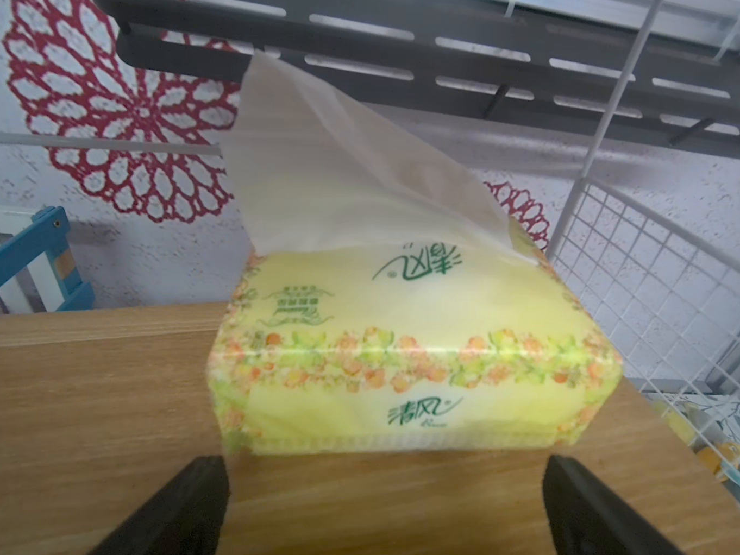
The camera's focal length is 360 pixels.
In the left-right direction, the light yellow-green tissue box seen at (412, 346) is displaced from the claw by 7 mm to the right.
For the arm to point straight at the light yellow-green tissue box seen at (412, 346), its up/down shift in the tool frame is 23 mm up.
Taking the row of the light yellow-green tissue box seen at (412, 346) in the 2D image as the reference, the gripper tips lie below it.
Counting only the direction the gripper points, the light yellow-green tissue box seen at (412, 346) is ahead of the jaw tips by 24 mm.
